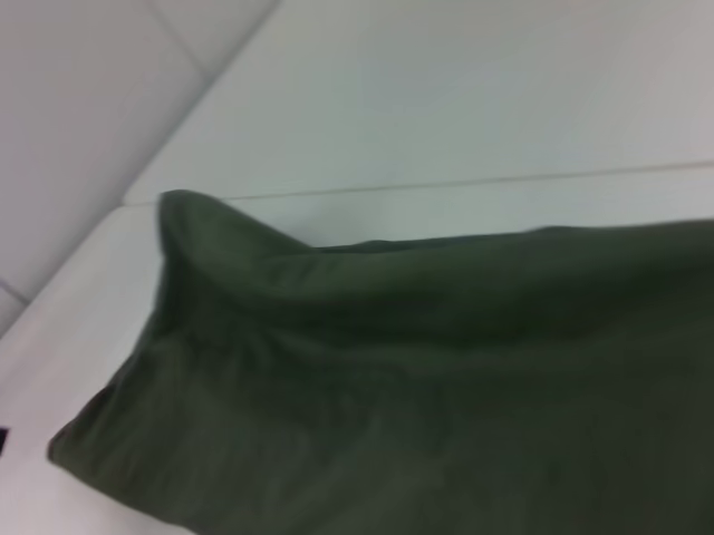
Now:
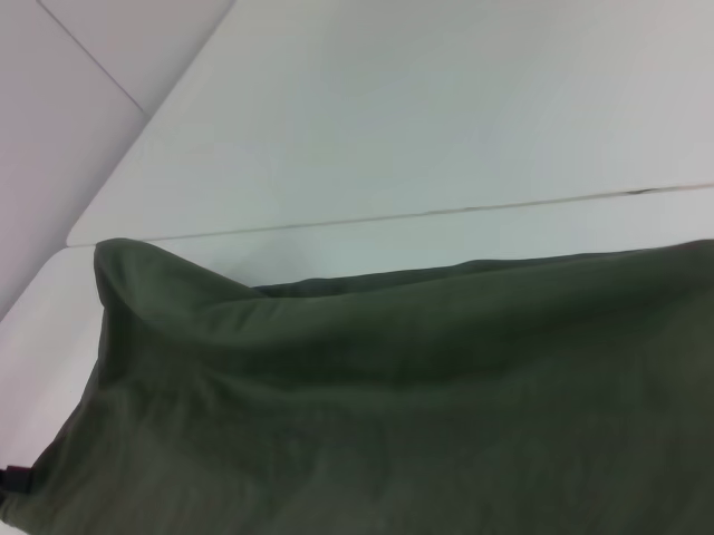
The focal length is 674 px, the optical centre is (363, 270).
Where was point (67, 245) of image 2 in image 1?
[123, 204]
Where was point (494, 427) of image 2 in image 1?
[563, 394]
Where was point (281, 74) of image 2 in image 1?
[346, 40]
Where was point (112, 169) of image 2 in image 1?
[171, 133]
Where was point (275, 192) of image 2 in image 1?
[335, 155]
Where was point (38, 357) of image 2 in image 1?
[92, 309]
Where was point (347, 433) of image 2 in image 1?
[404, 393]
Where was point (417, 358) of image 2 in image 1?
[483, 319]
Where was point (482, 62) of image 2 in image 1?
[561, 28]
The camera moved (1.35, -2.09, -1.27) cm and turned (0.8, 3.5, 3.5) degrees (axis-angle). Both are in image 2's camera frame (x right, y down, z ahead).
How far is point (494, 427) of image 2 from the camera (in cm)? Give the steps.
In image 1: (563, 394)
Lens distortion: small
Without the rotation = (563, 394) rotated by (-0.8, -3.5, -3.5) degrees = (527, 391)
Disparity in y = 391 - 427 = -36 px
Pixels from centre = 391 - 270 = 121 px
Depth = (focal length × move down - pixels from centre × move ahead) / disparity = (674 × (-2.09) - 121 × (-1.27)) / (-36) = (-1408.66 - (-153.67)) / (-36) = -1254.99 / (-36) = 34.9 cm
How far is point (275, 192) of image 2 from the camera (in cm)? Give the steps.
In image 1: (335, 155)
Lens distortion: small
Without the rotation = (335, 155) rotated by (-0.8, -3.5, -3.5) degrees = (287, 167)
Disparity in y = 167 - 192 = -25 px
Pixels from centre = 167 - 270 = -103 px
Depth = (focal length × move down - pixels from centre × move ahead) / disparity = (674 × (-2.09) - (-103) × (-1.27)) / (-25) = (-1408.66 - 130.81) / (-25) = -1539.47 / (-25) = 61.6 cm
